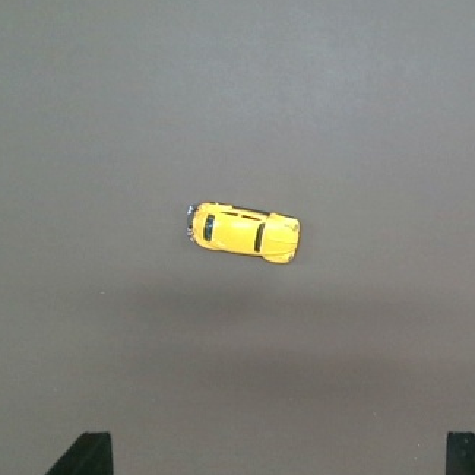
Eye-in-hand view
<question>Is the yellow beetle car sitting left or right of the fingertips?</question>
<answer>left</answer>
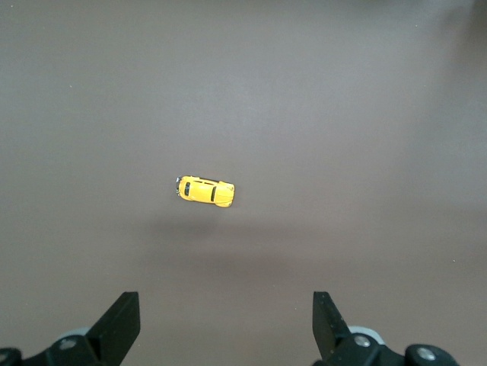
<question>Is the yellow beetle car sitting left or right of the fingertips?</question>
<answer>left</answer>
